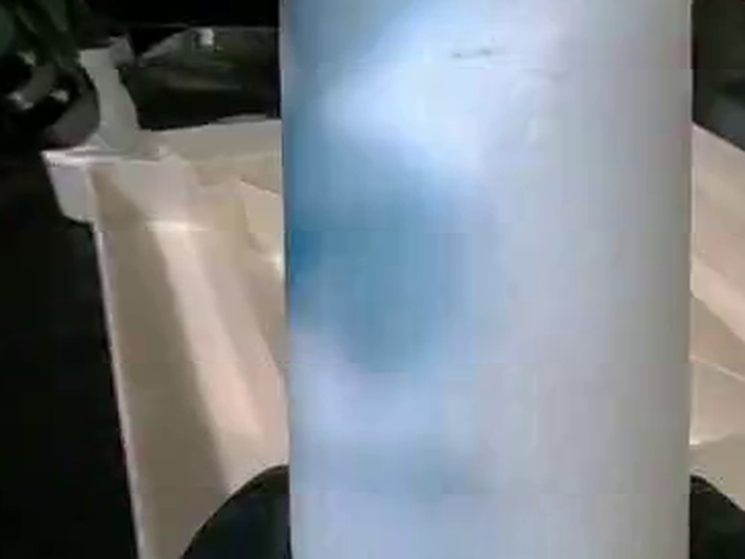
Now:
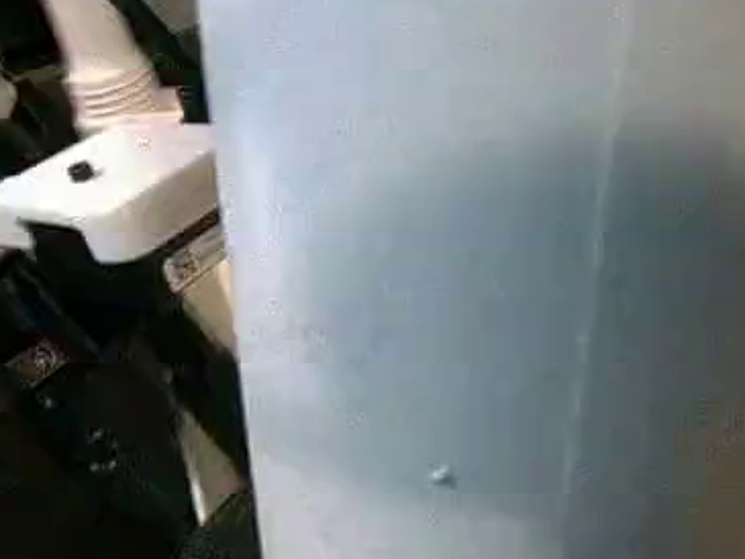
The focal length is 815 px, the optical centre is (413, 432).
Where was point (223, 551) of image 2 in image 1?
on the gripper
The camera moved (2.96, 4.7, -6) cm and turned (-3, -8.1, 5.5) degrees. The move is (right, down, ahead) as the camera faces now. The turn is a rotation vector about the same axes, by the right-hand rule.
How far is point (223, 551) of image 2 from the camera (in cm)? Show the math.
Match in image 1: it moves with the camera, so can't triangulate
Depth by eye ≈ 8.0 cm
